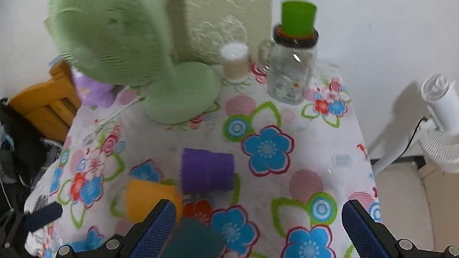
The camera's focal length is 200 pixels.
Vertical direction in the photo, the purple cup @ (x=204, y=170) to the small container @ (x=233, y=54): up.
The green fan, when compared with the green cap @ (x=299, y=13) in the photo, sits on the left.
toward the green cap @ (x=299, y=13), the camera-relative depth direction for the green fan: farther
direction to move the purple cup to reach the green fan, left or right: left
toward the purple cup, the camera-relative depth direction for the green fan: farther
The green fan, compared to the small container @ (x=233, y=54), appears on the left side in the image.
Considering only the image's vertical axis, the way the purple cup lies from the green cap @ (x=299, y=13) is down.
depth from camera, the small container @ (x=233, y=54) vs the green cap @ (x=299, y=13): farther
